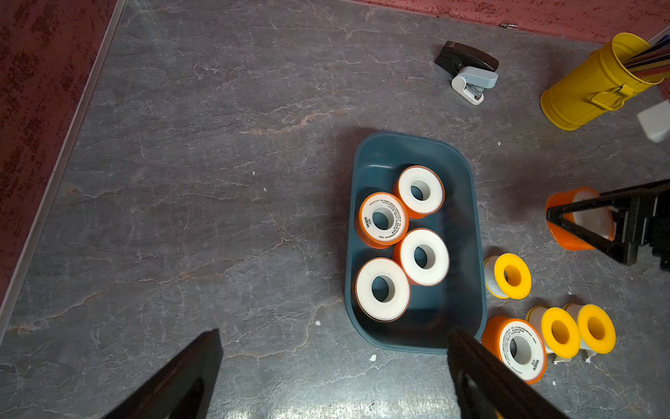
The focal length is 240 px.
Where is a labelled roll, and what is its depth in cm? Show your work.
Pixel: (426, 275)
Edge pixels: (404, 271), (444, 243)
Size in the image = sqrt((444 - 404)^2 + (271 - 243)^2) = 49 px
True size ≈ 6.8 cm
Depth = focal length * true size / size in the image = 240 * 6.8 / 49 = 33.3 cm
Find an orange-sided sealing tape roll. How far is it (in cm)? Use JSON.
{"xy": [506, 332], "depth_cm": 30.4}
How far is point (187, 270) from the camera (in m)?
0.292
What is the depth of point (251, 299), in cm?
29.3
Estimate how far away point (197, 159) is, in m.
0.335
